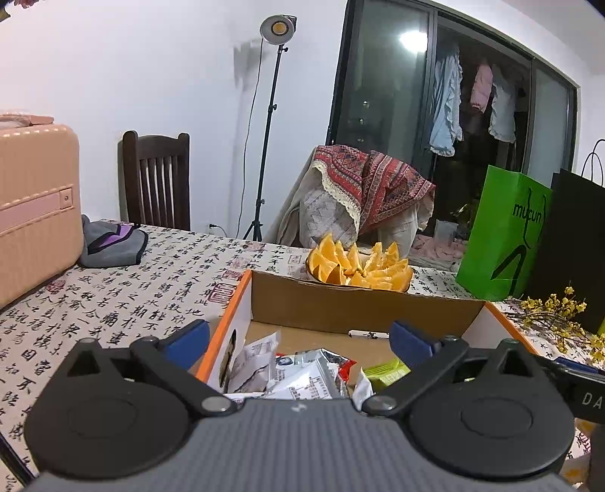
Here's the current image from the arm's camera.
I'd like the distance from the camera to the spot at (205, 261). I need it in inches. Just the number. 19.2
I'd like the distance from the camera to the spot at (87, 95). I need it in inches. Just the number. 17.6
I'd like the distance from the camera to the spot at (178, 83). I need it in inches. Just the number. 33.7
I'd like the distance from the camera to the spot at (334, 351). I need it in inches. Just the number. 12.5
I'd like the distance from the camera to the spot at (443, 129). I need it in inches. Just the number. 83.7
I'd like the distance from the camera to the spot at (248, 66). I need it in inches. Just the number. 57.1
